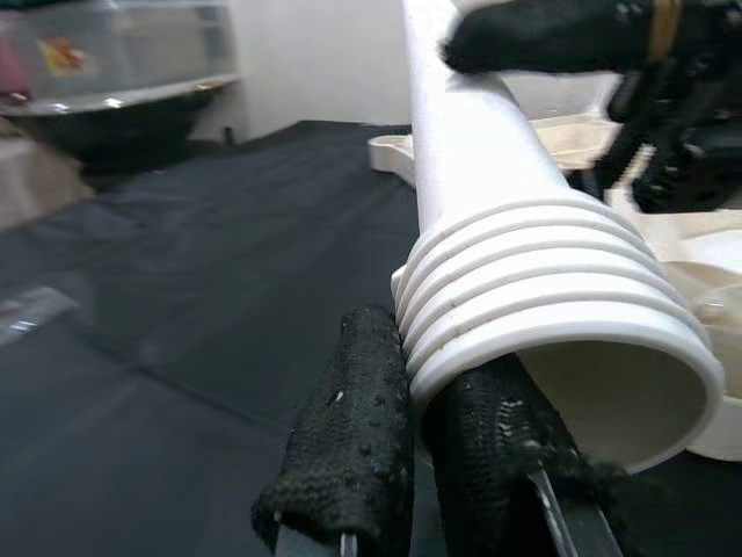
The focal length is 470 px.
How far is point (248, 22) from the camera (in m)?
0.919
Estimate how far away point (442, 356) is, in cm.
6.6
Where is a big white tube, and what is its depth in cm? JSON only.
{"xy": [604, 333], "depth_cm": 6.2}
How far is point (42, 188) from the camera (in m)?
0.986
